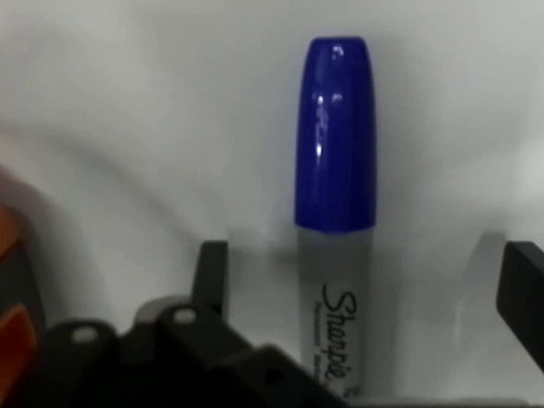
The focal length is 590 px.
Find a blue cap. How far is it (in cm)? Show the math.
Pixel: (336, 163)
Endpoints: (336, 37), (336, 233)
Size in pixels = 233 - 37 = 196 px
Actual size ≈ 4.7 cm
Depth = focal length × actual size / size in pixels = 590 × 4.7 / 196 = 14.1 cm
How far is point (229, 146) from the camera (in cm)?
16.1
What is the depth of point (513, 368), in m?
0.18
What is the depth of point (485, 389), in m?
0.18
